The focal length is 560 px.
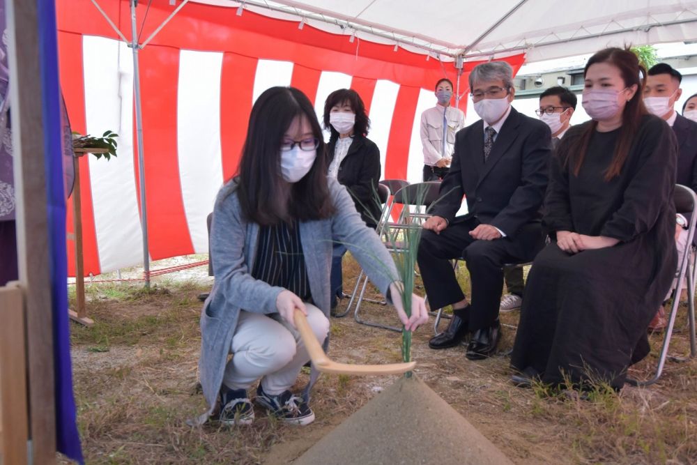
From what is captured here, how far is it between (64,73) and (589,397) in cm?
439

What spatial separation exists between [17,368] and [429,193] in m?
3.25

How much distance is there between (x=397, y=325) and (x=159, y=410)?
6.23ft

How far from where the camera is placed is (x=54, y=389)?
1119mm

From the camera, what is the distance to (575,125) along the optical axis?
2812 millimetres

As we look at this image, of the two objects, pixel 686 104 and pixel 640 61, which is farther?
pixel 686 104

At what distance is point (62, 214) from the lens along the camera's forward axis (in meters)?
1.12

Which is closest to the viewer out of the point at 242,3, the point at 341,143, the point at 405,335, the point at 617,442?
the point at 405,335

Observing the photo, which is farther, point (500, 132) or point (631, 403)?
point (500, 132)

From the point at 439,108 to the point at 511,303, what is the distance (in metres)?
2.76

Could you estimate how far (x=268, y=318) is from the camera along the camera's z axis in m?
2.00

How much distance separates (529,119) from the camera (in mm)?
3172

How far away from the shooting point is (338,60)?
6223 millimetres

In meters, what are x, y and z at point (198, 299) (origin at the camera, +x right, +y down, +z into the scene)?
(-1.15, 0.52, 4.31)

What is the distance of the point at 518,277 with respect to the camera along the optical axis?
4.21 m

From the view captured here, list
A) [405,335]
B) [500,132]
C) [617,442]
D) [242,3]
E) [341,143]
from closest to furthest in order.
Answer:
1. [405,335]
2. [617,442]
3. [500,132]
4. [341,143]
5. [242,3]

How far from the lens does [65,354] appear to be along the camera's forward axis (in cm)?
114

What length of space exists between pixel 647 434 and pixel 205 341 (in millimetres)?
1628

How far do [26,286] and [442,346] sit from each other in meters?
2.46

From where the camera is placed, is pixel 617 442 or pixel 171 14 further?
pixel 171 14

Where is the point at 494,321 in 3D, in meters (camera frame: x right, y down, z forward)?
(0.80, 0.48, 3.05)

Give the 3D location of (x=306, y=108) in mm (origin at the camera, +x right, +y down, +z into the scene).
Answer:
(-141, -416, 1871)

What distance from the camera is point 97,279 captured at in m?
5.21
